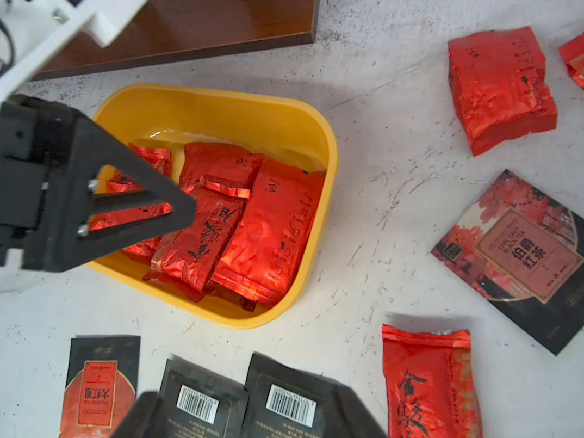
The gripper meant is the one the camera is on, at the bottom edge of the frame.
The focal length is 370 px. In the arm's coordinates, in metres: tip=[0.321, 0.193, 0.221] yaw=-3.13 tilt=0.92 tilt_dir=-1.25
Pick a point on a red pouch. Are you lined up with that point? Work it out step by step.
Red pouch: pixel (433, 412)
Spot straight below the gripper: (347, 382)
Gap right in the picture ≈ 0.053 m
Gap up in the picture ≈ -0.014 m
Picture right, in the arm's axes = (cos(yaw), sin(yaw)) = (cos(-3.13), sin(-3.13)) = (-1.000, -0.012)
Picture up, in the arm's axes = (-sin(yaw), cos(yaw)) = (0.012, -1.000)
Move = gap right × picture right + gap up × picture up = 0.053 × (-1.000, -0.012) + (-0.014) × (0.012, -1.000) = (-0.053, 0.013) m
Goal = tip + move = (0.321, 0.193) + (-0.053, 0.013) = (0.268, 0.206) m
Distance to move = √((-0.053)² + 0.013²) = 0.055 m
Lined up (within 0.02 m)? 0.055 ≥ 0.02, so no
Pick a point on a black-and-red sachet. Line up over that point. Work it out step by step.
Black-and-red sachet: pixel (539, 253)
Spot straight below the gripper: (347, 382)
Gap right in the picture ≈ 0.134 m
Gap up in the picture ≈ 0.076 m
Picture right, in the arm's axes = (cos(yaw), sin(yaw)) = (cos(-3.13), sin(-3.13)) = (-1.000, -0.012)
Picture up, in the arm's axes = (-sin(yaw), cos(yaw)) = (0.012, -1.000)
Move = gap right × picture right + gap up × picture up = 0.134 × (-1.000, -0.012) + 0.076 × (0.012, -1.000) = (-0.133, -0.078) m
Goal = tip + move = (0.321, 0.193) + (-0.133, -0.078) = (0.188, 0.115) m
Distance to move = √((-0.133)² + (-0.078)²) = 0.154 m
Lined up to begin with (within 0.02 m)? 0.154 ≥ 0.02, so no
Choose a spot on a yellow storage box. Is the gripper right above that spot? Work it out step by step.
Yellow storage box: pixel (217, 108)
Spot straight below the gripper: (347, 382)
Gap right in the picture ≈ -0.084 m
Gap up in the picture ≈ 0.206 m
Picture right, in the arm's axes = (cos(yaw), sin(yaw)) = (cos(-3.13), sin(-3.13)) = (-1.000, -0.012)
Picture up, in the arm's axes = (-sin(yaw), cos(yaw)) = (0.012, -1.000)
Move = gap right × picture right + gap up × picture up = -0.084 × (-1.000, -0.012) + 0.206 × (0.012, -1.000) = (0.086, -0.205) m
Goal = tip + move = (0.321, 0.193) + (0.086, -0.205) = (0.407, -0.012) m
Distance to move = √(0.086² + (-0.205)²) = 0.222 m
Lined up (within 0.02 m)? 0.222 ≥ 0.02, so no
